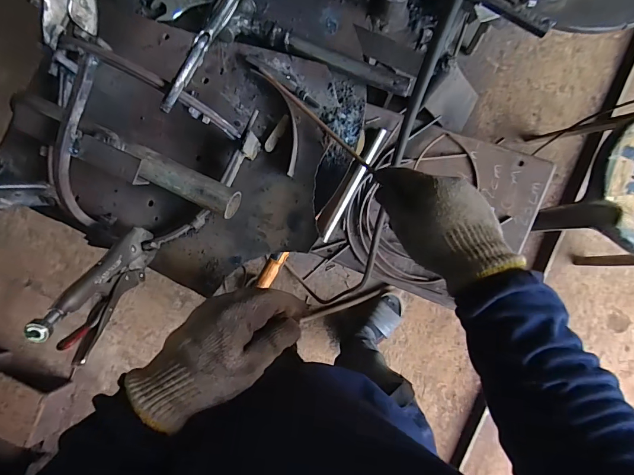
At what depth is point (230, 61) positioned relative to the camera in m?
0.45

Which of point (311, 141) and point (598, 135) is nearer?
point (311, 141)

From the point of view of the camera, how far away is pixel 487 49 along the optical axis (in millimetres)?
1215

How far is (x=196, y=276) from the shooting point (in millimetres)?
424

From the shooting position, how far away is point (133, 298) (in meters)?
1.34

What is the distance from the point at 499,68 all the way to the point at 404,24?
0.96 meters

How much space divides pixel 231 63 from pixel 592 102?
1.22m

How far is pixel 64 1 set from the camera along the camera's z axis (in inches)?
13.08

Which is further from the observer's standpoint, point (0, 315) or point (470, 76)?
point (0, 315)

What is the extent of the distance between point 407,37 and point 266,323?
15.26 inches

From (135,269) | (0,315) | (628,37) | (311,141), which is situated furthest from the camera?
(0,315)

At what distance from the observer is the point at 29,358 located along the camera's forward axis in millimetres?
1376

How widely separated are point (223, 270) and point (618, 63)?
140.9 centimetres

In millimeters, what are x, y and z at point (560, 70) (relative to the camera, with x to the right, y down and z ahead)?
(787, -540, 1182)

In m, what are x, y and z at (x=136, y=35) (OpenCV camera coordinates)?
(-0.236, -0.265, 0.479)

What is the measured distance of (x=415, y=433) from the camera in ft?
1.40

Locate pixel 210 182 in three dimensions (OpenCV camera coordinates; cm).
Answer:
(-11.5, -5.9, 39.2)

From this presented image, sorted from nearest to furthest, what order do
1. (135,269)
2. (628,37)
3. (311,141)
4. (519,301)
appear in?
(519,301)
(135,269)
(311,141)
(628,37)

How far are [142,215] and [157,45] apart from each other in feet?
0.71

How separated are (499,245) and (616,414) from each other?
0.463ft

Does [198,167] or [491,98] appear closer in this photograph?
[198,167]

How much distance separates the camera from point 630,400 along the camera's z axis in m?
1.18

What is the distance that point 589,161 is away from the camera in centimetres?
114.3
